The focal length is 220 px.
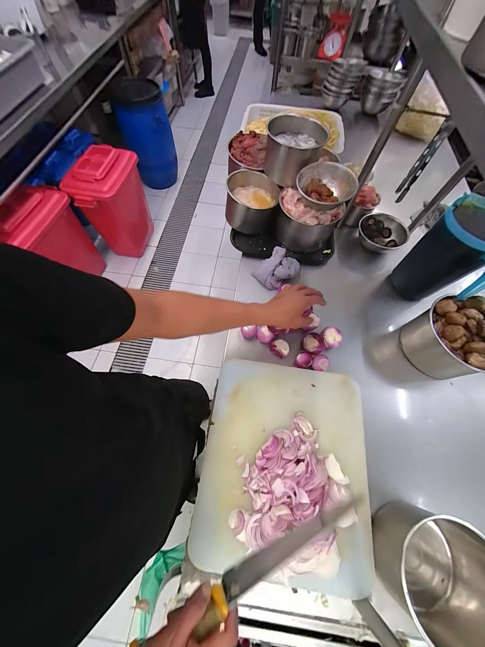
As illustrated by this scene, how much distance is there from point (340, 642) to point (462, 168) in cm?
108.7

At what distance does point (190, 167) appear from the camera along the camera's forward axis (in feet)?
7.340

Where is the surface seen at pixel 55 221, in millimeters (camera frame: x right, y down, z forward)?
(-1022, -559, 1215)

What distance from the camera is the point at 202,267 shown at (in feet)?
5.949

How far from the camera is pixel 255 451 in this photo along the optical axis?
0.483 metres

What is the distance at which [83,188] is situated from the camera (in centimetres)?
123.0

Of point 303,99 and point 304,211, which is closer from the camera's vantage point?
point 304,211

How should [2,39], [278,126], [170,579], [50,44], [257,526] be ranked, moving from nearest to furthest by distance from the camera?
1. [257,526]
2. [170,579]
3. [278,126]
4. [2,39]
5. [50,44]

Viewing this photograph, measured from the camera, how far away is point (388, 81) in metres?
1.011

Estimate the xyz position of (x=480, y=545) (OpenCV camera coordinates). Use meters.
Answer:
(0.373, 0.349, 0.350)

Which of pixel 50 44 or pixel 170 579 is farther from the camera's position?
pixel 50 44

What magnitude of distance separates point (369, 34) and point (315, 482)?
2614 millimetres

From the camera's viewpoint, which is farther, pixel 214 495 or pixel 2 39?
pixel 2 39

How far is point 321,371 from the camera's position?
0.557 meters

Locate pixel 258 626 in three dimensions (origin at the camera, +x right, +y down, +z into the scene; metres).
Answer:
(0.028, 0.536, 0.394)

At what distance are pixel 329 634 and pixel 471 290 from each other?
2.420ft

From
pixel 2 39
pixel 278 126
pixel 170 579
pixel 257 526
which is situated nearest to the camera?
pixel 257 526

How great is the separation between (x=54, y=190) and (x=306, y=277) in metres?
1.396

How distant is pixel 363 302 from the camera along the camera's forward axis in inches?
28.51

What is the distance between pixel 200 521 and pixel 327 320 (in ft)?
1.903

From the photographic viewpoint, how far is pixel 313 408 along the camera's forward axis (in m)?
0.521

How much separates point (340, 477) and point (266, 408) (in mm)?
196

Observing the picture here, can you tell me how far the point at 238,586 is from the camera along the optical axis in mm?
308
